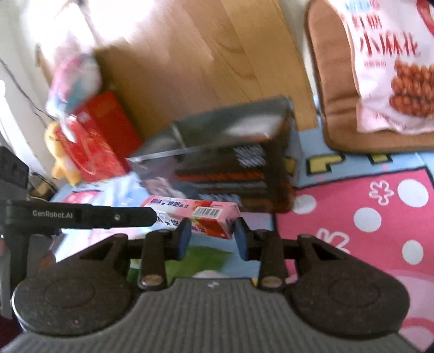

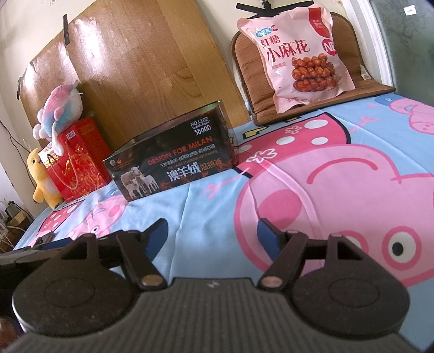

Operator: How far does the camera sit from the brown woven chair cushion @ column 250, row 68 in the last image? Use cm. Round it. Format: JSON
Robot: {"estimate_cm": 42}
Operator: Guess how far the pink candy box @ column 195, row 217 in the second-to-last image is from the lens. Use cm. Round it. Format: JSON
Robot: {"estimate_cm": 13}
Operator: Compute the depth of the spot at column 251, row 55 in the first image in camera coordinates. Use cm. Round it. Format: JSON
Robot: {"estimate_cm": 29}
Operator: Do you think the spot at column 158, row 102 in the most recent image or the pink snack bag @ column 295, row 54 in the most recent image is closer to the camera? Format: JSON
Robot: {"estimate": "pink snack bag @ column 295, row 54 in the most recent image"}
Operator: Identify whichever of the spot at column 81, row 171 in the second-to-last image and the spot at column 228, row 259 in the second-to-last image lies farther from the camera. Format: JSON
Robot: {"estimate": "spot at column 81, row 171 in the second-to-last image"}
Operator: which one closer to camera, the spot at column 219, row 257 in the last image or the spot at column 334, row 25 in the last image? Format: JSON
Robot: {"estimate": "spot at column 219, row 257 in the last image"}
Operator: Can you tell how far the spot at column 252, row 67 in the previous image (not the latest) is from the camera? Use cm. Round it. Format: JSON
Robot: {"estimate_cm": 31}
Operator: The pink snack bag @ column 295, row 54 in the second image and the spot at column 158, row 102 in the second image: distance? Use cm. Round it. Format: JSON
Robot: {"estimate_cm": 37}
